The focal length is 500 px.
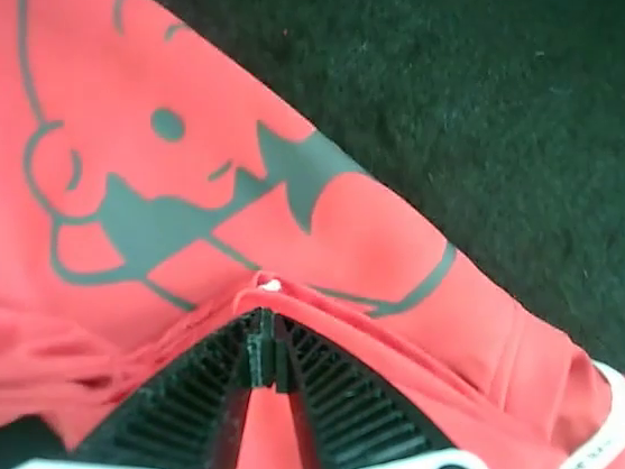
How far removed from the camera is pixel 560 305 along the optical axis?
0.170 metres

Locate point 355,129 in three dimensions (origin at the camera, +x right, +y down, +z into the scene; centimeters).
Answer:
(1.3, -3.3, 16.1)

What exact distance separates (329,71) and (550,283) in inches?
3.95

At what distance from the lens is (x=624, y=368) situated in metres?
0.172

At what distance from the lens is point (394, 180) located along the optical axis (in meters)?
0.163

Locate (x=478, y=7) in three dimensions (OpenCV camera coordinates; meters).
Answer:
(0.053, -0.072, 0.164)

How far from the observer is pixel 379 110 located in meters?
0.162

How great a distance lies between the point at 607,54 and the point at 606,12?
0.53 inches

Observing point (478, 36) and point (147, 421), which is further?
point (478, 36)

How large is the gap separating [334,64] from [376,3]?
0.90 inches

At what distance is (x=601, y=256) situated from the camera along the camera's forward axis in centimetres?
17.1

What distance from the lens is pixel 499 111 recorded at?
166mm

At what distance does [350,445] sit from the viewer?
0.274 ft

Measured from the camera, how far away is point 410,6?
161 mm

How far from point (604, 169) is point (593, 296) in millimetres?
42

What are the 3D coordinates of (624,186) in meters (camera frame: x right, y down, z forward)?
(0.104, -0.016, 0.171)

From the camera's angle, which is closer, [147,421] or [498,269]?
[147,421]

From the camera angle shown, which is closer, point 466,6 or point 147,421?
point 147,421

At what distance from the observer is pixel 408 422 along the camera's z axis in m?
0.088

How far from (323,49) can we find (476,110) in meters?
0.053
